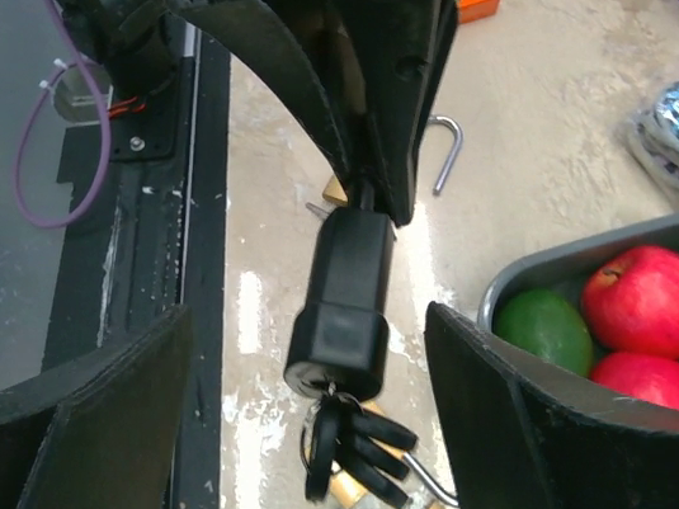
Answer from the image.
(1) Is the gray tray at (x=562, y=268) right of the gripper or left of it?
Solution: I'd say right.
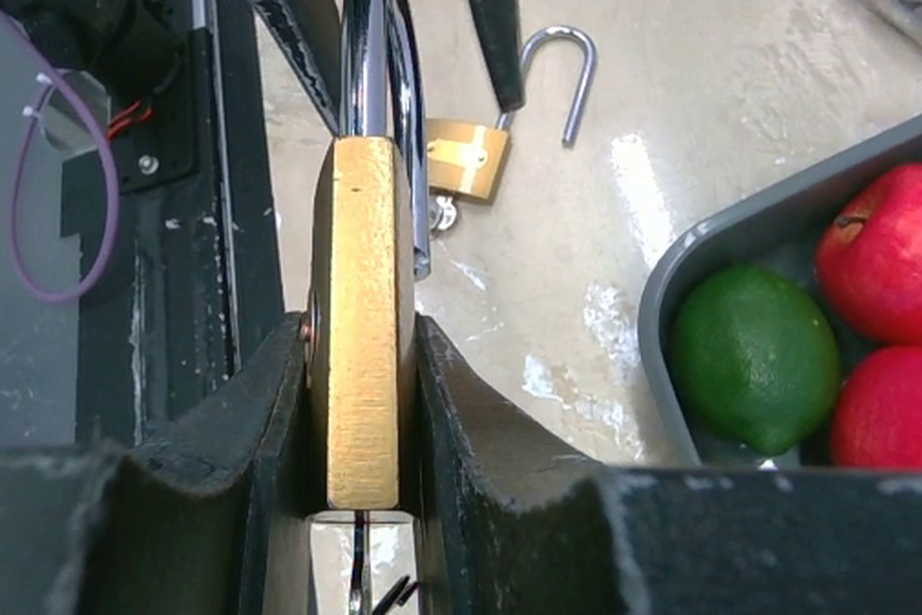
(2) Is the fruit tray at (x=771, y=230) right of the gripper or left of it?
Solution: I'd say right.
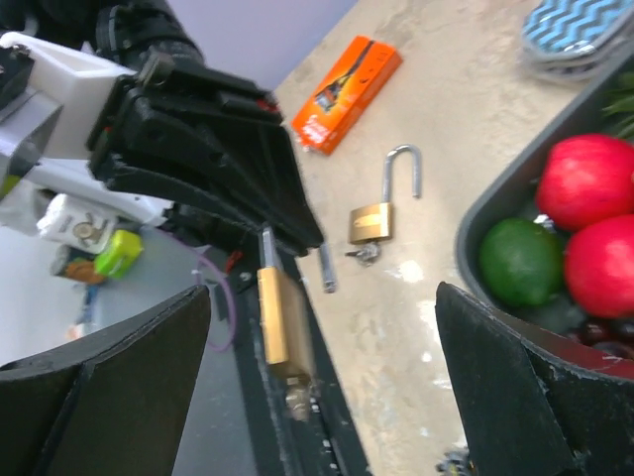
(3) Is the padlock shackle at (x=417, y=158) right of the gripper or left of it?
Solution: I'd say right.
